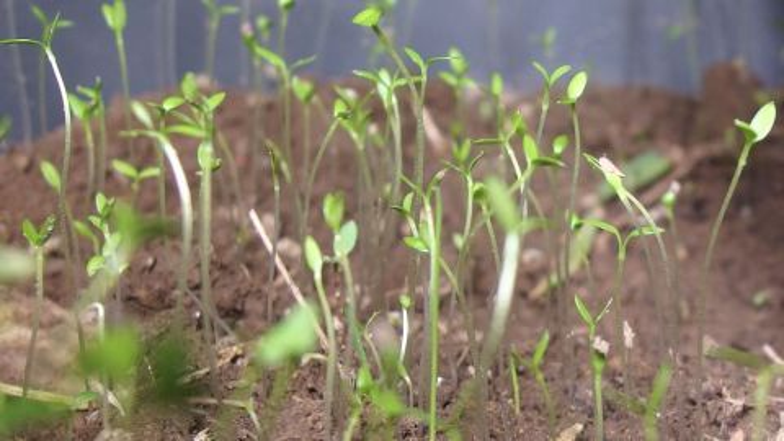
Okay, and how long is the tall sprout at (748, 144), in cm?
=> 5.4 centimeters
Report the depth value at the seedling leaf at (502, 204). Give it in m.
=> 0.175 meters
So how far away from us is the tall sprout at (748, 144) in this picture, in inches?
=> 8.7 inches
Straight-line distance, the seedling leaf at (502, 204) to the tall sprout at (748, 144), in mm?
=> 66 millimeters
